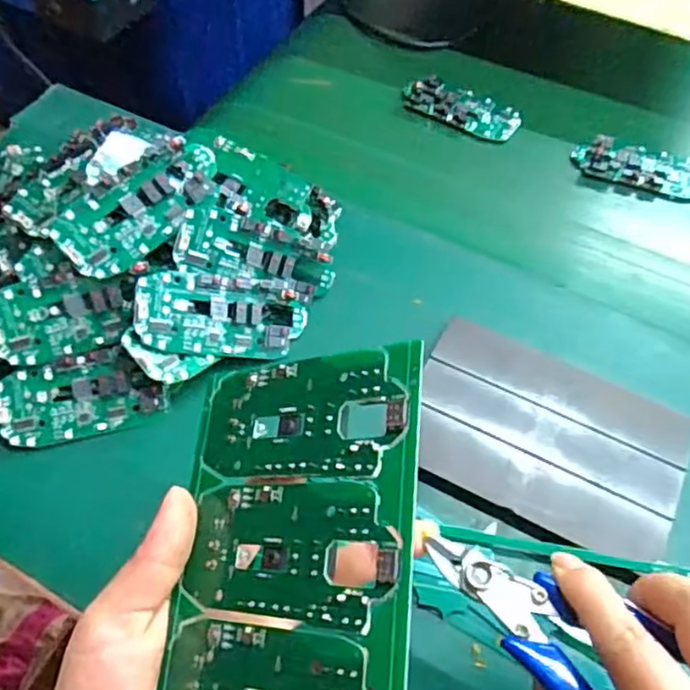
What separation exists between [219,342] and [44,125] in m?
0.26

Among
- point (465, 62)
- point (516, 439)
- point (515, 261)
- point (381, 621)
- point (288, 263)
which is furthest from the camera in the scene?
point (465, 62)

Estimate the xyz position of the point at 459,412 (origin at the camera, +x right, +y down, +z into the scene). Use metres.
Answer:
(0.063, 0.037, 0.359)

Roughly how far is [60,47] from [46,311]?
38.0 cm

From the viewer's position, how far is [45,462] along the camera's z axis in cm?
35.7

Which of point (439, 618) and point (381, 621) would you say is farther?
point (439, 618)

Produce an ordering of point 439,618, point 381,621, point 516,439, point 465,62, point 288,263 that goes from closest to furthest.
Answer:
1. point 381,621
2. point 439,618
3. point 516,439
4. point 288,263
5. point 465,62

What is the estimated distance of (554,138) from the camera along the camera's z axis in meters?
0.50

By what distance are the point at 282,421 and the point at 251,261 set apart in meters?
0.15

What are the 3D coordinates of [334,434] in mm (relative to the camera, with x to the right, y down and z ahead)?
(-4, 32, 234)

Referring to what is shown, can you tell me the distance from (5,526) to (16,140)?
289 millimetres

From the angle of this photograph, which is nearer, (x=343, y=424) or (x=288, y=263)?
(x=343, y=424)

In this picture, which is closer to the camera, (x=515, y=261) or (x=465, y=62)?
(x=515, y=261)

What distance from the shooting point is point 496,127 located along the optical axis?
1.674 feet

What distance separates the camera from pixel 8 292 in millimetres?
352

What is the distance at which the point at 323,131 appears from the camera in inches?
20.63

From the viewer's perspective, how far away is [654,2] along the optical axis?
0.49 meters

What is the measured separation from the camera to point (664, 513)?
331 mm

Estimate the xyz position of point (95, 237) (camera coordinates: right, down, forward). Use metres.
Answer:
(-0.137, -0.059, 0.358)

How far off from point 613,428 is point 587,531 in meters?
0.06

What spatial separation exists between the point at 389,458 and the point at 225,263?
198mm

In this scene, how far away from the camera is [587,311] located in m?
0.41

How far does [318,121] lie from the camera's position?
52.8 centimetres
